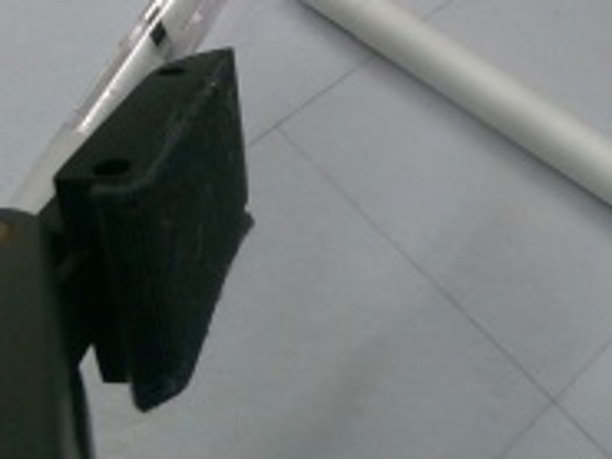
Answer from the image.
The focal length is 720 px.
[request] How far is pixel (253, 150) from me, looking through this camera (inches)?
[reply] 7.0 inches.
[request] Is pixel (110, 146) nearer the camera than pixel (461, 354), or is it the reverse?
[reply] Pixel (110, 146).
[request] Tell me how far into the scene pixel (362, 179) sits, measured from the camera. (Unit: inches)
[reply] 6.7 inches.
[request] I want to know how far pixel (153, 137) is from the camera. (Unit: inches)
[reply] 3.4 inches.
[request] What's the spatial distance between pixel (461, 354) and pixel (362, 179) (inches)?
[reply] 1.9 inches.
